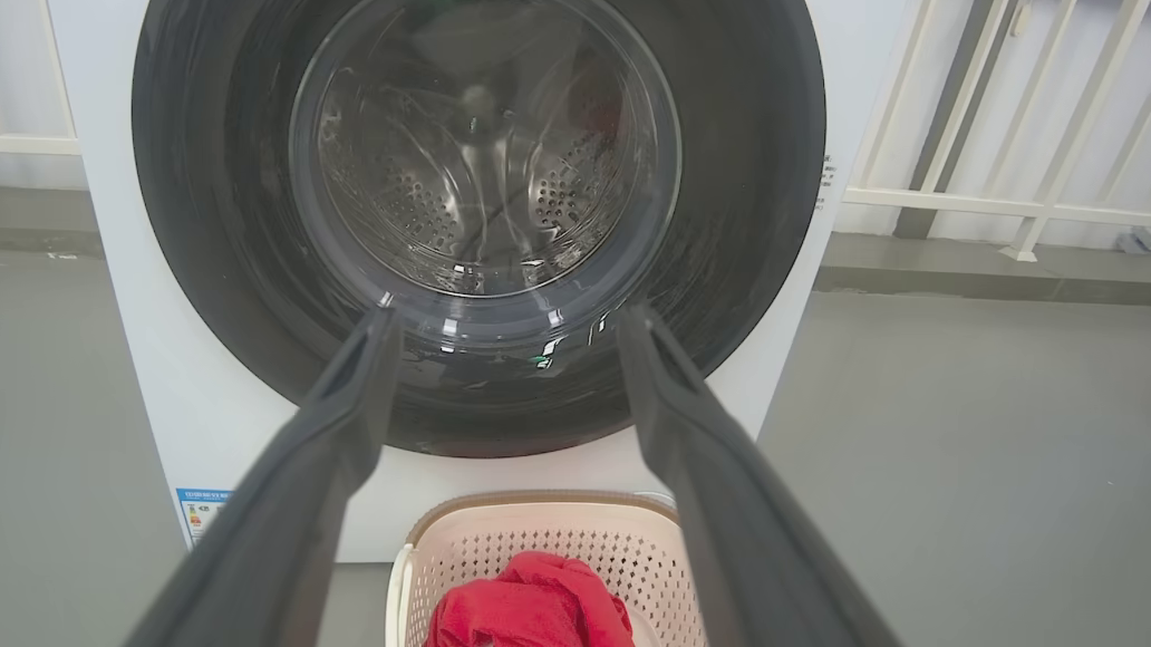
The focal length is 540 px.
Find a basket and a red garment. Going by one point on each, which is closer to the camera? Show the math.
Basket: pixel (615, 531), depth ≈ 58.8 cm
Red garment: pixel (545, 606), depth ≈ 47.4 cm
Comparison: 47.4 < 58.8
Answer: red garment
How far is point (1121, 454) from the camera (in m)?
0.920
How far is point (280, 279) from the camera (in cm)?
43.2
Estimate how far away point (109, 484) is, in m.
0.713
